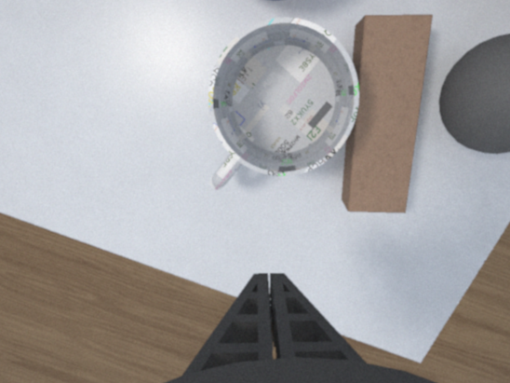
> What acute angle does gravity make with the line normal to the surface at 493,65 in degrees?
49°
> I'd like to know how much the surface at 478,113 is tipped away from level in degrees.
49°
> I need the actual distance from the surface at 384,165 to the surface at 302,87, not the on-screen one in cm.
8 centimeters
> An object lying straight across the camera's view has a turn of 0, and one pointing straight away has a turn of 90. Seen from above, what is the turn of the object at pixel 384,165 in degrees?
90°
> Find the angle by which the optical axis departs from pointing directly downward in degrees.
14°
